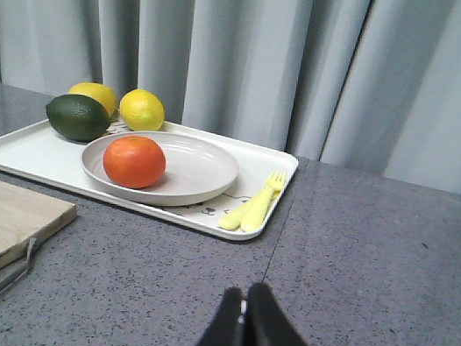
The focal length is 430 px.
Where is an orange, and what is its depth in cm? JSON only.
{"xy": [134, 161], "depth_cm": 49.6}
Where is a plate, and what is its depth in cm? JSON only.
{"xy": [202, 170], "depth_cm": 61.3}
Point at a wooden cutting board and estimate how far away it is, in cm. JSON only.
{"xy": [5, 214], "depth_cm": 43.2}
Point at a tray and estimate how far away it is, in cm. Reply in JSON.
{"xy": [32, 152], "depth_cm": 58.5}
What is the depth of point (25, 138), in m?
0.62
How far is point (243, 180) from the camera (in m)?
0.61
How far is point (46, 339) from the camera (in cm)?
32.4
